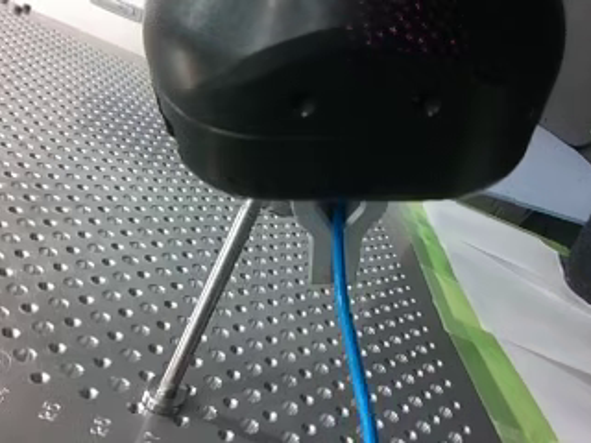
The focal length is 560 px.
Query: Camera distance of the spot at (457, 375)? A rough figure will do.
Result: ~37 cm
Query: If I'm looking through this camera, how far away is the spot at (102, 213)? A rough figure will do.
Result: ~36 cm
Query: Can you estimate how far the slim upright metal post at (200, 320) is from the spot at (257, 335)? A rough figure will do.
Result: ~10 cm
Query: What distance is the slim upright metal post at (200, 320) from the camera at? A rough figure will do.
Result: ~22 cm
